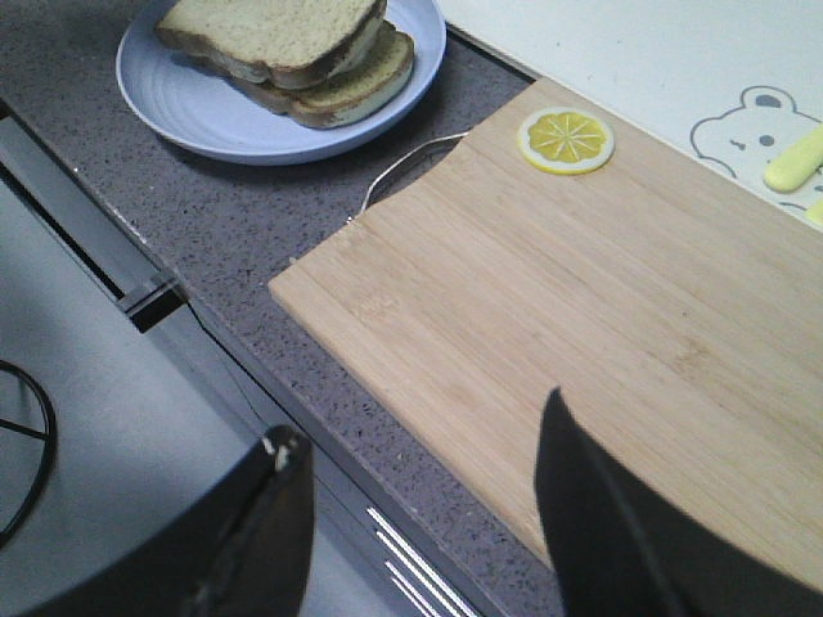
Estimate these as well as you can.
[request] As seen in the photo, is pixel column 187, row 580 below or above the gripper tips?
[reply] below
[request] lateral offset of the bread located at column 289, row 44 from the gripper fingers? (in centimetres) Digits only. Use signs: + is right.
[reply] -7.9
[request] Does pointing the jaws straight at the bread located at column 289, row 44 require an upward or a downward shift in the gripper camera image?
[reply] up
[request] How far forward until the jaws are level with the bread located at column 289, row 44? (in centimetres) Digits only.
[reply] 33.0
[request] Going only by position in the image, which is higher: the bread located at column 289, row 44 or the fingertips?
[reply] the bread located at column 289, row 44
